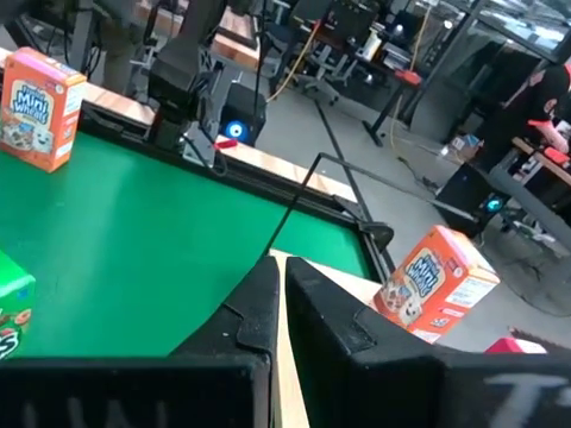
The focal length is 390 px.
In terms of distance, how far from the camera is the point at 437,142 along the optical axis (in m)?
4.520

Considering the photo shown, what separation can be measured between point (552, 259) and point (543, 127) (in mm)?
1037

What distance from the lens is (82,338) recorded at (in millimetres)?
316

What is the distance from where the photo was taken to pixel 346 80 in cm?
436.9

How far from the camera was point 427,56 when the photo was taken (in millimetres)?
4045

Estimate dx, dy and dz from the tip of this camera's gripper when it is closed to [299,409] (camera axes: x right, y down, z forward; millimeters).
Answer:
(10, 140, 204)

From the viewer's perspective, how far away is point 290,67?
4033 mm

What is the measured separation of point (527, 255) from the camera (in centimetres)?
343.6

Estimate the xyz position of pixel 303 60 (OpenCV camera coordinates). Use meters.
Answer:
(0.182, -1.603, 4.036)

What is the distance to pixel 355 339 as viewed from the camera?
0.208ft

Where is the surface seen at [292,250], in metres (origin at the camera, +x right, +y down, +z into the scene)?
(0.008, 0.053, 0.568)

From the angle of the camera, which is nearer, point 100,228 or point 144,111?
point 100,228

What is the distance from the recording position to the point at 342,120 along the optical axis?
4.355m

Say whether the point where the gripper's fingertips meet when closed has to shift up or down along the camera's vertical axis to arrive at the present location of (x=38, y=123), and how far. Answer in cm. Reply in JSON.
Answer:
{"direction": "up", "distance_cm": 12.4}

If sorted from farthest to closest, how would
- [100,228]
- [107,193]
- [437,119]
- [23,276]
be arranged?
[437,119], [107,193], [100,228], [23,276]

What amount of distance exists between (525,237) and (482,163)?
74.2 cm

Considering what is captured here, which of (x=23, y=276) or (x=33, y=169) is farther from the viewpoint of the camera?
(x=33, y=169)

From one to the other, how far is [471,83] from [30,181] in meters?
4.601

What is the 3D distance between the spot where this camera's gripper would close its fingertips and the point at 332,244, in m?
0.529

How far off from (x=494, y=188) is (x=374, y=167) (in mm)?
974

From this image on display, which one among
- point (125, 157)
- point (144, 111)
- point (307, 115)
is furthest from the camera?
point (307, 115)

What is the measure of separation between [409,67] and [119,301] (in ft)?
13.354

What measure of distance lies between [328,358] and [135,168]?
538 millimetres

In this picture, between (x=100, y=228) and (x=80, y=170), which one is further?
(x=80, y=170)

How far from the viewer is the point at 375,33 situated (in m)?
3.649

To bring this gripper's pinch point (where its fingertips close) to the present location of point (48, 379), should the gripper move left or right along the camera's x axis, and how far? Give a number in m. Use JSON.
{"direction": "left", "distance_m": 0.022}

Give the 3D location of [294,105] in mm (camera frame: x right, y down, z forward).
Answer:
(83, -1141, 4068)
